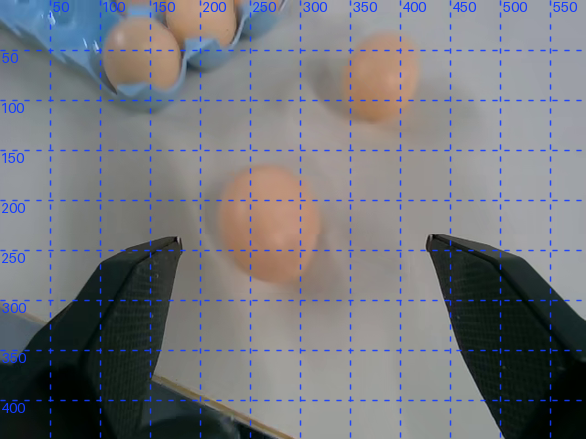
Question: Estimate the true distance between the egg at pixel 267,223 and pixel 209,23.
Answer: 12.9 cm

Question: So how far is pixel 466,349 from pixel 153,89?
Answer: 17.7 cm

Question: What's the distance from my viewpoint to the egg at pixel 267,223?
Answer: 13.8 cm

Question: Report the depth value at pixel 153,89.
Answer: 18.2 cm

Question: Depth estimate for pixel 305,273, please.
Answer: 14.7 cm

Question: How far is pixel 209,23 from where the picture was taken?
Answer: 19.7 cm

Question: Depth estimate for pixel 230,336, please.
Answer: 13.7 cm

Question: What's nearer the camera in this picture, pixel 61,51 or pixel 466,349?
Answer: pixel 466,349

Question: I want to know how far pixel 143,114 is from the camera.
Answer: 20.9 cm

